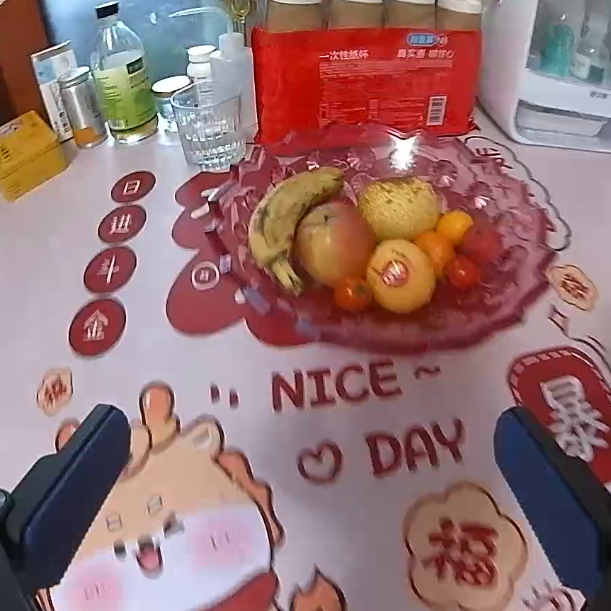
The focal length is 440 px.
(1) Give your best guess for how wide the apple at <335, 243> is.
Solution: About 0.064 m across.
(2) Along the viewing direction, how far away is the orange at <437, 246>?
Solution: Roughly 0.345 m from the viewpoint.
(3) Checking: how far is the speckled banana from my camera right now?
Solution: Close to 0.352 m.
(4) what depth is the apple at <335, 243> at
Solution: Close to 0.326 m.
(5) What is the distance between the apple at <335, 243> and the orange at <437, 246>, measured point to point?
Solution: Around 0.087 m.
